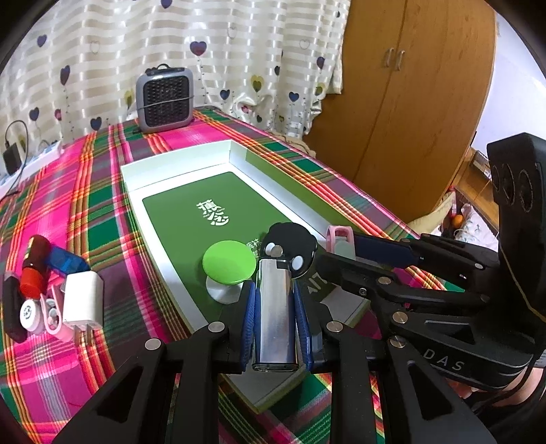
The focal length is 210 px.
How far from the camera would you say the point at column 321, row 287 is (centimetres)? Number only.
15.8
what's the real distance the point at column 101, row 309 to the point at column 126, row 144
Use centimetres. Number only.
32.5
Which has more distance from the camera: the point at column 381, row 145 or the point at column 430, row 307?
point at column 381, row 145
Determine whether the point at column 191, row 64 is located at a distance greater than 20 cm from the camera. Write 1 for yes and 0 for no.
1
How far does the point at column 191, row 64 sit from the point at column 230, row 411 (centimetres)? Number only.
84.3
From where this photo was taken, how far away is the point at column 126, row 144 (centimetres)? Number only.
29.7
